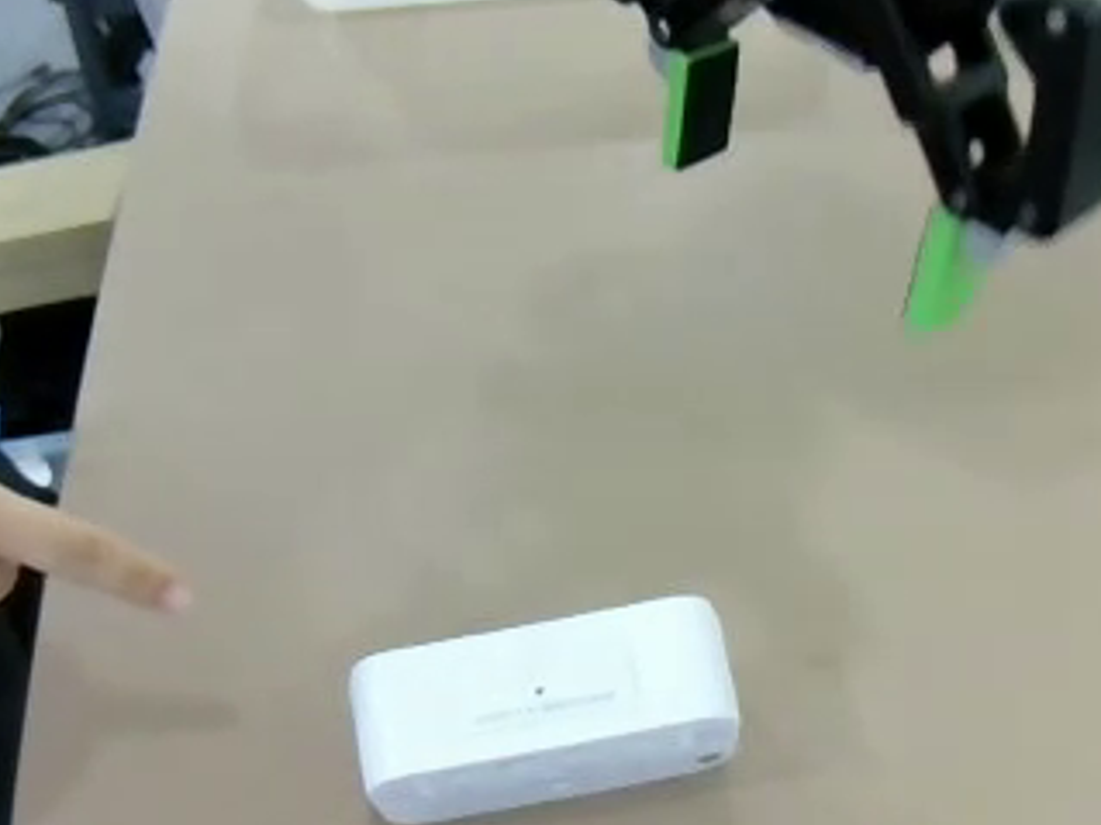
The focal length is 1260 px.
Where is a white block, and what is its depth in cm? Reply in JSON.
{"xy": [550, 705], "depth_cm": 42.7}
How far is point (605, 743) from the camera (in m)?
0.428
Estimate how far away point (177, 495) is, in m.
0.566
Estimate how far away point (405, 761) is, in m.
0.423
